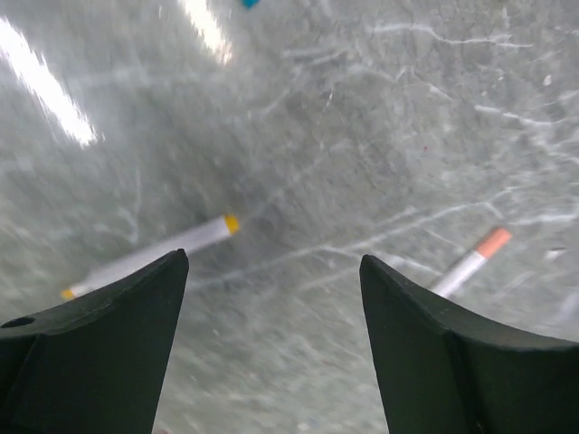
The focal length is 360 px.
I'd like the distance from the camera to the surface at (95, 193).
19.8 cm
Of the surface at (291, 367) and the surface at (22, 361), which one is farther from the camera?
the surface at (291, 367)
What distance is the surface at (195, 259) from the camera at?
23.2 cm
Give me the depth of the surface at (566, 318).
40.2 cm
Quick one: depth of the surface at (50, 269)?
20.6 cm
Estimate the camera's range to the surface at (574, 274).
37.4 cm
